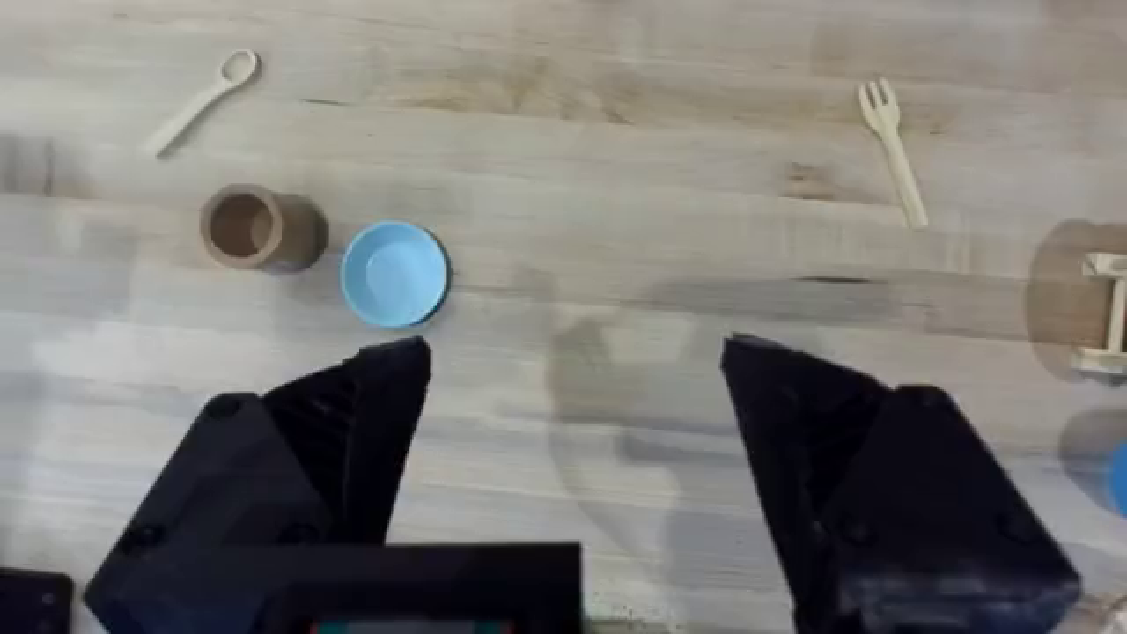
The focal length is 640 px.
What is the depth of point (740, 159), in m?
0.479
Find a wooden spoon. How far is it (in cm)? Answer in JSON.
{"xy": [203, 101], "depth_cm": 49.1}
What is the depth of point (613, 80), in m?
0.484
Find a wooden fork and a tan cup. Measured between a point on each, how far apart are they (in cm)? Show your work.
Wooden fork: at (893, 147), depth ≈ 47.2 cm
Tan cup: at (247, 228), depth ≈ 46.5 cm
Offset in the image plane ≈ 47.4 cm
Depth offset = 47.2 - 46.5 = 0.7 cm
Distance = √(offset in the image plane² + depth offset²) = √(47.4² + 0.7²) = 47.4 cm
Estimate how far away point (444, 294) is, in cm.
47.7
